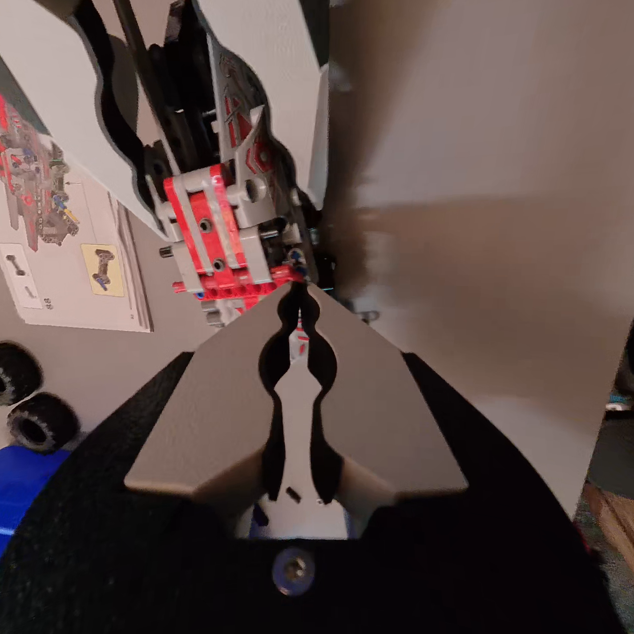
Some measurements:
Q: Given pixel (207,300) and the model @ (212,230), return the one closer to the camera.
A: The model @ (212,230) sits closer.
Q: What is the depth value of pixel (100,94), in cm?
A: Maybe 11.0cm.
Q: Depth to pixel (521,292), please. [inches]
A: 8.5in or so.
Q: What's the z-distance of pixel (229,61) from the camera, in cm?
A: Looks like 13.2cm.
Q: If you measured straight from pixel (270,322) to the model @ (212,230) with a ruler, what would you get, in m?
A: approx 0.054m
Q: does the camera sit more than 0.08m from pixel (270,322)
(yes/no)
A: yes
